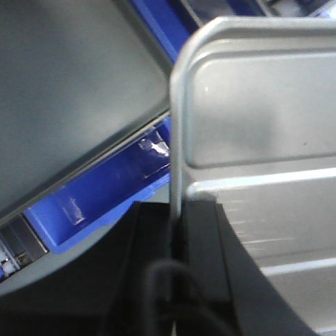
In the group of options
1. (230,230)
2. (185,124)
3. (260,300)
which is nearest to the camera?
(260,300)

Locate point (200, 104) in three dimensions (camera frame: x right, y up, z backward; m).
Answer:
(0.012, 0.024, -0.129)

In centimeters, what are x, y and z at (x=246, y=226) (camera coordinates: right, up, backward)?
(3.4, -2.5, -15.0)

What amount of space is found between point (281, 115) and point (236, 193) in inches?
1.41

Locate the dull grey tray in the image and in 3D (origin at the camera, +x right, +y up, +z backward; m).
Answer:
(44,98), at (-0.111, 0.063, -0.310)

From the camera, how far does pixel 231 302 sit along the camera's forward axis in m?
0.066

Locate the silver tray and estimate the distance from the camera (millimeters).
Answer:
(289, 120), 138 millimeters

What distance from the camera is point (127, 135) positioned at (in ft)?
1.023

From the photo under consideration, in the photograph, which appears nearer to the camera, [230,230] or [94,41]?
[230,230]

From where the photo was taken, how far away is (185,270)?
7.9 cm

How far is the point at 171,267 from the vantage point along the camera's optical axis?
0.084 metres

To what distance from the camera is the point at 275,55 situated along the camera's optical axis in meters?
0.127

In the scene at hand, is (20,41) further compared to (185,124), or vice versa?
(20,41)

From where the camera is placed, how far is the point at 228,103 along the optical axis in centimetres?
13.1

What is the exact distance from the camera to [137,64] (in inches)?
12.55

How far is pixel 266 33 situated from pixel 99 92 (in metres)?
0.220

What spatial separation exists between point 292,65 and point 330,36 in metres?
0.015

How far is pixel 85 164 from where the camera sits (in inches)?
11.81
